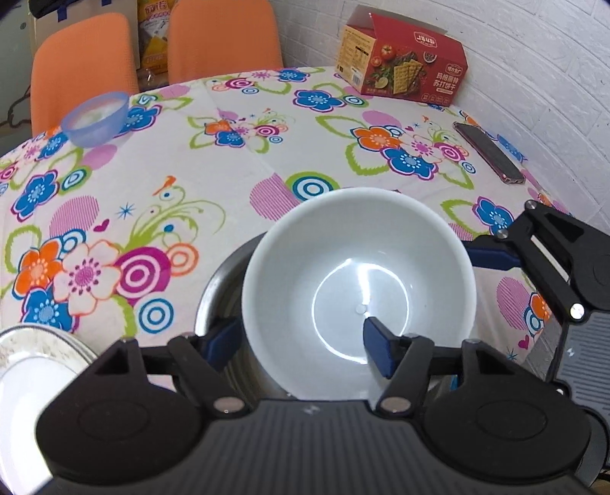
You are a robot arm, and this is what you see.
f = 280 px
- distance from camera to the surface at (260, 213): 24 cm
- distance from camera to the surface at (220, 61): 69 cm
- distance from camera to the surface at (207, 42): 63 cm
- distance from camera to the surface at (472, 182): 34 cm
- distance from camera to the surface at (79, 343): 12 cm
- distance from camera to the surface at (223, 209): 24 cm
